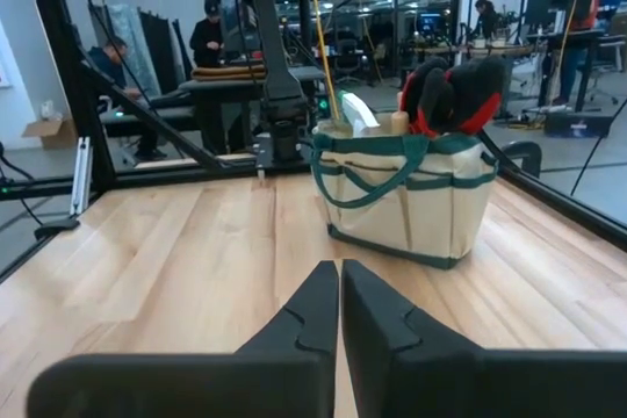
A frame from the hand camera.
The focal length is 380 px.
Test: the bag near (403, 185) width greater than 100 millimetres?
yep
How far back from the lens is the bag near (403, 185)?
approximately 378 millimetres
